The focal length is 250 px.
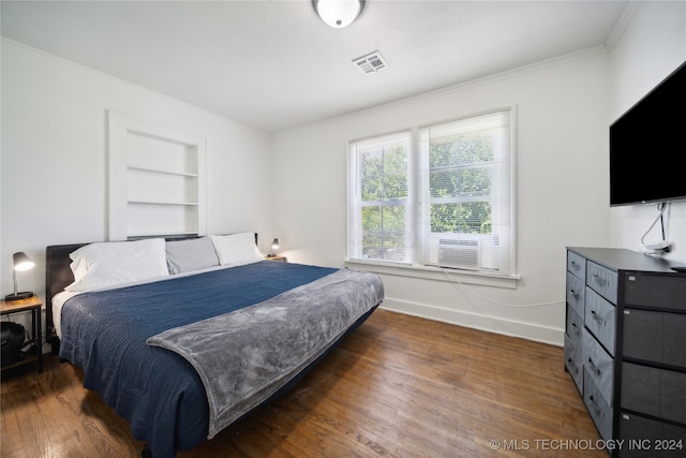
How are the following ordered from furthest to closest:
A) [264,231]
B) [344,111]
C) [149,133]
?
[264,231] > [344,111] > [149,133]

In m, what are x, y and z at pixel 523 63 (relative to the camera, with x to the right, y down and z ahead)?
(1.77, -1.62, 2.43)

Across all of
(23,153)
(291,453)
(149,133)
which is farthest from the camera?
(149,133)

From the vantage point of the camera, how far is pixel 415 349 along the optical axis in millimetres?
2322

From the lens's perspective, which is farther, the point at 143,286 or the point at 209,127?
the point at 209,127

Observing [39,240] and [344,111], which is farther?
[344,111]

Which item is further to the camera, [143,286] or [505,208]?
[505,208]

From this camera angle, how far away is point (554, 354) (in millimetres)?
2207

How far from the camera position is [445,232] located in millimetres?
2943

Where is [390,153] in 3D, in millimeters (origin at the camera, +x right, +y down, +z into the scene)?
(640, -1006, 3322)

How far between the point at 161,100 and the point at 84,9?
1.27m

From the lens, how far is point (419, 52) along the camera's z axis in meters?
2.24

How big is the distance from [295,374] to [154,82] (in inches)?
129

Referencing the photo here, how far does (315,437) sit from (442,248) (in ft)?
7.45

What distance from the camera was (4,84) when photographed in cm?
205

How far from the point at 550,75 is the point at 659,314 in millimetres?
2328

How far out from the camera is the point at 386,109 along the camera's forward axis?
3.29 meters

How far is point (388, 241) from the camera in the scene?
3381 mm

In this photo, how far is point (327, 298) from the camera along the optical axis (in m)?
1.91

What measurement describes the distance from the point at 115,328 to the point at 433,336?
258cm

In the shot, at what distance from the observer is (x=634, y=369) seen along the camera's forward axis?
1140 mm

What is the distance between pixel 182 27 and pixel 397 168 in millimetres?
2505

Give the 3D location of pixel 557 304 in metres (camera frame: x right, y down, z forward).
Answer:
(2.08, 0.73, 2.39)
